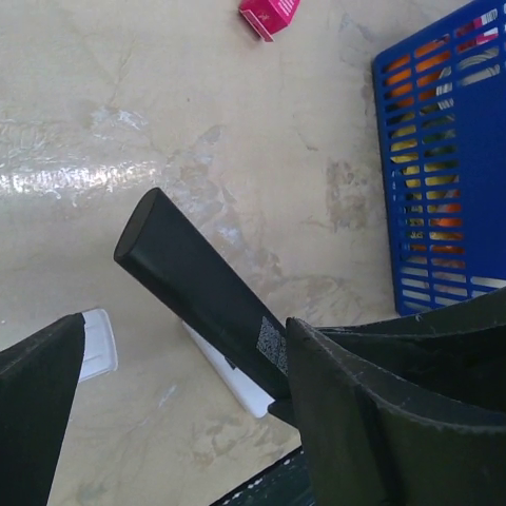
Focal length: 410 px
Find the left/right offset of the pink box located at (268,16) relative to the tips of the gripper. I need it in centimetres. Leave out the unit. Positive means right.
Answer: +6.6
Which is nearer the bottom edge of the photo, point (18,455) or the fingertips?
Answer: point (18,455)
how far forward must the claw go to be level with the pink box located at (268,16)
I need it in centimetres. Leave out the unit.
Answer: 32.5
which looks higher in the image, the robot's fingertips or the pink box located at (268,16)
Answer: the pink box located at (268,16)
